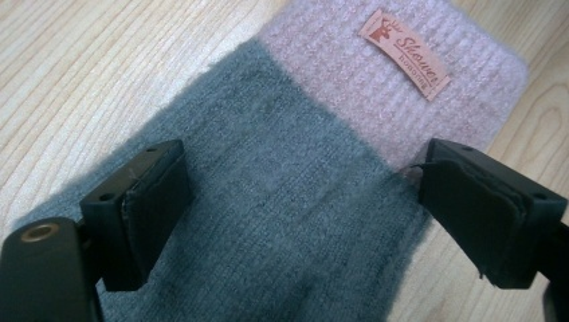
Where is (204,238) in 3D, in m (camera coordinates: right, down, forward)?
(-0.027, 0.026, 0.097)

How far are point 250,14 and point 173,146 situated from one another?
0.247 feet

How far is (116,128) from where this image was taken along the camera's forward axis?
0.376 ft

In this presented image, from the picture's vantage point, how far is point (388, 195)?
0.10m

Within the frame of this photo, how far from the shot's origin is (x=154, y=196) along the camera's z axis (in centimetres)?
7.3

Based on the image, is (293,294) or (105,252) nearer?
(105,252)

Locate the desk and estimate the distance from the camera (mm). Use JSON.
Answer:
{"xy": [82, 74], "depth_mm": 118}

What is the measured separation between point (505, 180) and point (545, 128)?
95 millimetres

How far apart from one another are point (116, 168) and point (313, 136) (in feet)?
0.25

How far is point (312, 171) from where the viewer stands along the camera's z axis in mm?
100

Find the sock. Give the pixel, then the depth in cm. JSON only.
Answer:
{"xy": [316, 167], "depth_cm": 10.0}

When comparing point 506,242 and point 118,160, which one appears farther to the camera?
point 118,160

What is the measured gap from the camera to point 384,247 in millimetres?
103

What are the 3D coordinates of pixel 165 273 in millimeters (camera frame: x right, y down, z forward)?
(-39, 37, 95)

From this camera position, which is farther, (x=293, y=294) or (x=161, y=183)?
(x=293, y=294)

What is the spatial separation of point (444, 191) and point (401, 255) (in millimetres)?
34

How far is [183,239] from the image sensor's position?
0.317 ft

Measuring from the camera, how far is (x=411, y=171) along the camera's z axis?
10.3cm

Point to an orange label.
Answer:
(404, 55)

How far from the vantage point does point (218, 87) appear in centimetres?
10.6
